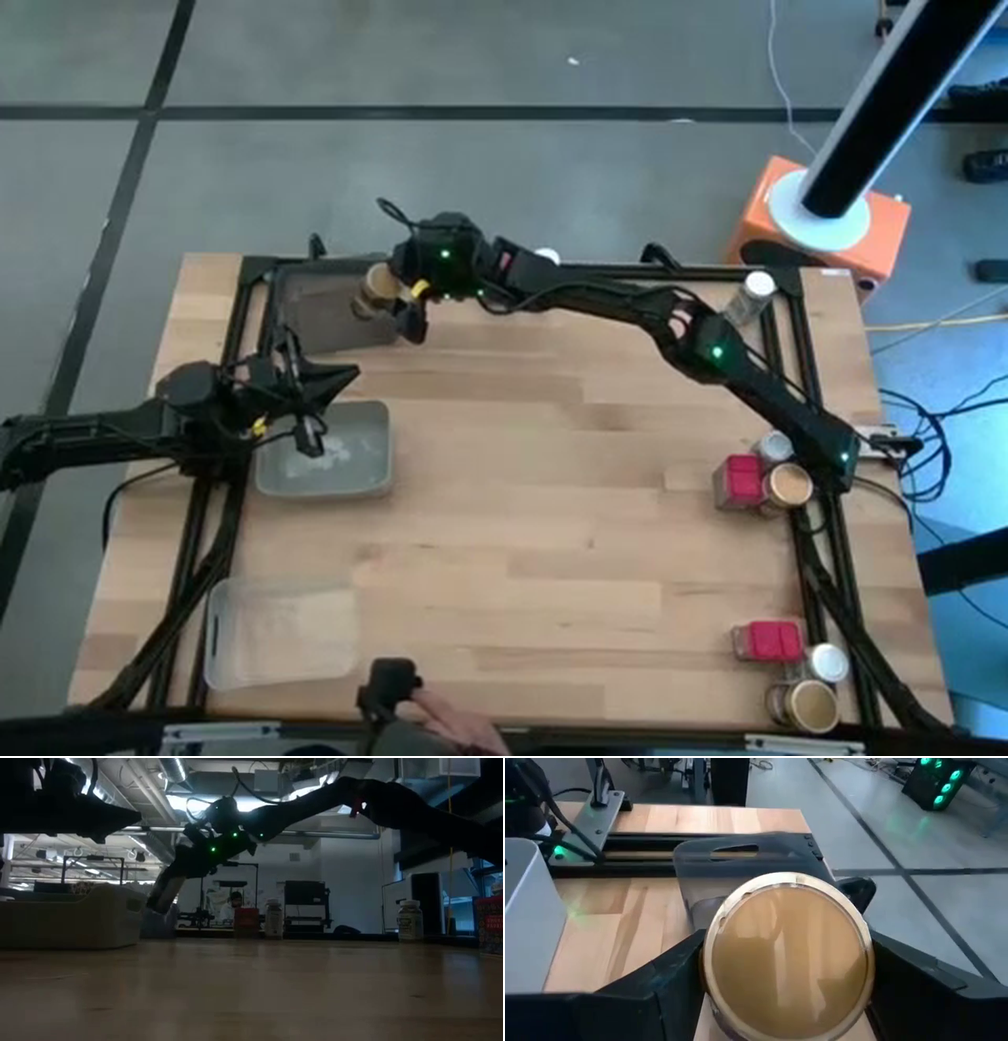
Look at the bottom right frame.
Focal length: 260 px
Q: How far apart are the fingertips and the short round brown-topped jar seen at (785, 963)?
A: 2.6 cm
